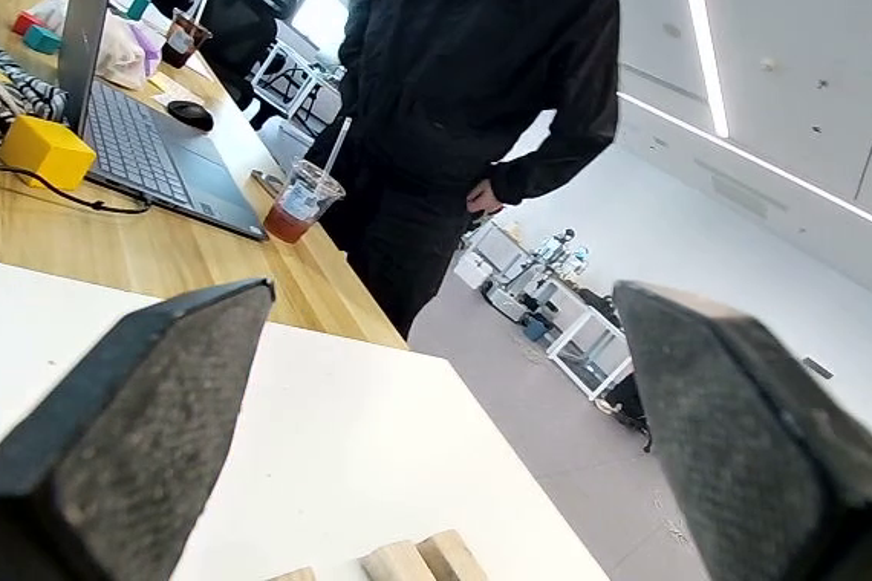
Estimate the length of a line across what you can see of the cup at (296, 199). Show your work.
Real size ≈ 7.1 cm
Opposite edges: (285, 188), (317, 221)
Size in pixels = √((317 − 285)² + (221 − 188)²) = 46 px
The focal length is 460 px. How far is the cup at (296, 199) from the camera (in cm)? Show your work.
Distance = focal length × real size ÷ size in pixels = 460 × 7.1 ÷ 46 = 71.0 cm
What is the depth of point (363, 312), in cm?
72.6
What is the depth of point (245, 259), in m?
0.611
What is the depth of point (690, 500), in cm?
6.8
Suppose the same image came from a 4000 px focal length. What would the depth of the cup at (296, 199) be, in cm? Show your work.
Distance = focal length × real size ÷ size in pixels = 4000 × 7.1 ÷ 46 = 617.4 cm
